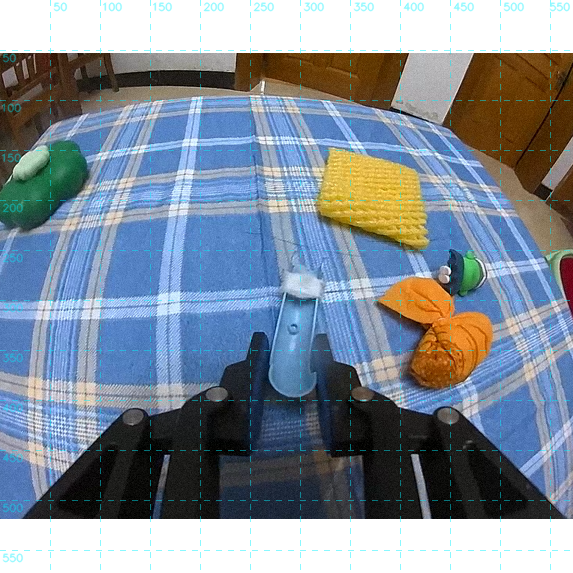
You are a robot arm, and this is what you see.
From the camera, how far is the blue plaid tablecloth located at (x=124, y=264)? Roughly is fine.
0.14 m

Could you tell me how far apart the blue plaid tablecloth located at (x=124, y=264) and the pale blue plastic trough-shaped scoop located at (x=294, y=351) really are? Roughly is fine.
0.11 m

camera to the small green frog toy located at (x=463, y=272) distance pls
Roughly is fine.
0.15 m

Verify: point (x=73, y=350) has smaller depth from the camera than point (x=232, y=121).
Yep

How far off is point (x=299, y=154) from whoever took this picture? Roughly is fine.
0.21 m

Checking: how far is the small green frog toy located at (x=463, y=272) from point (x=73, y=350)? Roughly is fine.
0.23 m

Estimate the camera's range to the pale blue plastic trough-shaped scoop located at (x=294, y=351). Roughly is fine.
0.12 m

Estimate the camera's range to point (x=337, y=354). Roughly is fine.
0.13 m

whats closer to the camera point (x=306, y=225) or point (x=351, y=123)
Point (x=306, y=225)

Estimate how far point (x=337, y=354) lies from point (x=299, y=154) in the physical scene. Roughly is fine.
0.16 m

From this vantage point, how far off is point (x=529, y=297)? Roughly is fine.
0.17 m

